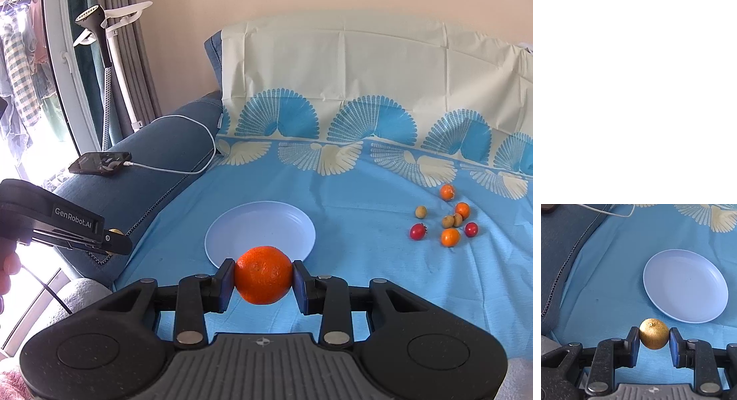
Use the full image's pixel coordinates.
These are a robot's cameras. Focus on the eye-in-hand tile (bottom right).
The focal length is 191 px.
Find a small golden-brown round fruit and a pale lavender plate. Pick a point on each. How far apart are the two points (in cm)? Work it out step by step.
Small golden-brown round fruit: pixel (654, 333), depth ≈ 13.0 cm
Pale lavender plate: pixel (658, 283), depth ≈ 40.4 cm
Difference across the image ≈ 3.9 cm
Depth difference = 40.4 - 13.0 = 27.4 cm
Total distance = √(difference across the image² + depth difference²) = √(3.9² + 27.4²) = 27.7 cm
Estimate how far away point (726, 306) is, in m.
0.41
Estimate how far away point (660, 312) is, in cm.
36.8
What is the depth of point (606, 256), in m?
0.43
